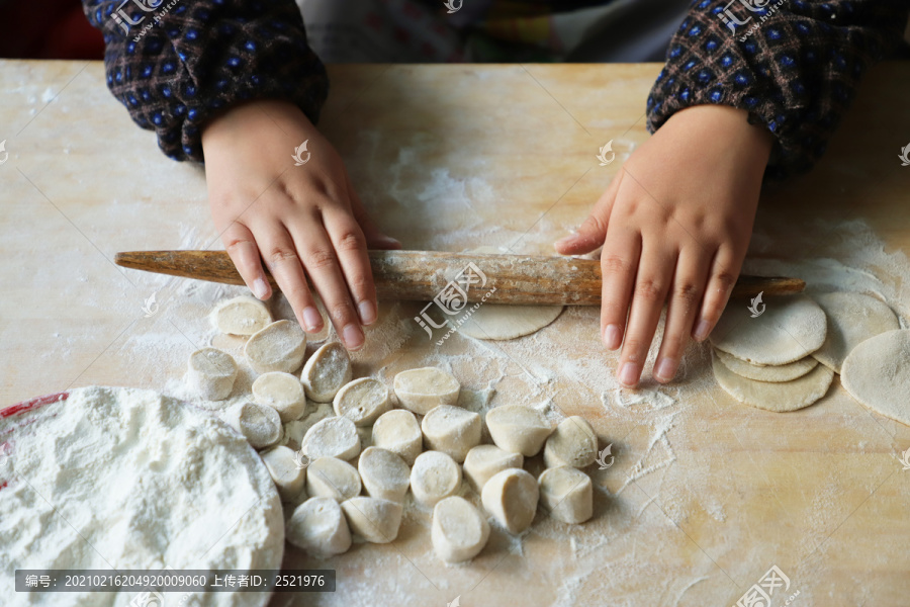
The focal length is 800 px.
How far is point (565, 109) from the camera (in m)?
0.48
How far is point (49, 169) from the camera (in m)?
0.45
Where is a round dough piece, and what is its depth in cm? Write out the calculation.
Position in the image: (771, 330)
Endpoints: (710, 337), (826, 325)
Apparent size = √((826 − 710)² + (337 − 325)²) = 117 px
Physical size ≈ 5.5 cm
Distance = focal length × physical size / apparent size = 800 × 5.5 / 117 = 37.6 cm
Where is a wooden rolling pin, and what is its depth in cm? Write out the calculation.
Position in the image: (443, 271)
Endpoints: (114, 261), (802, 286)
Apparent size = √((802 − 114)² + (286 − 261)²) = 688 px
Physical size ≈ 33.1 cm
Distance = focal length × physical size / apparent size = 800 × 33.1 / 688 = 38.5 cm
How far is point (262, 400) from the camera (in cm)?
35.5
